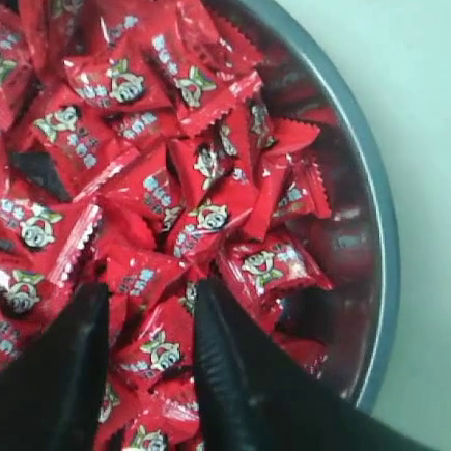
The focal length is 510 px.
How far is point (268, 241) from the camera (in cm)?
19.4
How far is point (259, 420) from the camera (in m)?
0.066
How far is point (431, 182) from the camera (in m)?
0.219
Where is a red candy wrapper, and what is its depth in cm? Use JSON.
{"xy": [161, 347], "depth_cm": 18.4}
